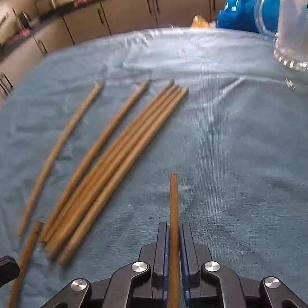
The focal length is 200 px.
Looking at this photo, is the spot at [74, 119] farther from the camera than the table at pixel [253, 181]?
Yep.
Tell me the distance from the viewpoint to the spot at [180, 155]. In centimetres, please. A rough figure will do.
That's 18cm.
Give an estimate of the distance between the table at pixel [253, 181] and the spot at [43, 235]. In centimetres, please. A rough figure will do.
Estimated: 21cm.
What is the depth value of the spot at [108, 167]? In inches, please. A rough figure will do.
Depth: 7in.
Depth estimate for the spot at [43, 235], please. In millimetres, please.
I'd estimate 158mm.
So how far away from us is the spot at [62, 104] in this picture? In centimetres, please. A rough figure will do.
About 28cm from the camera.
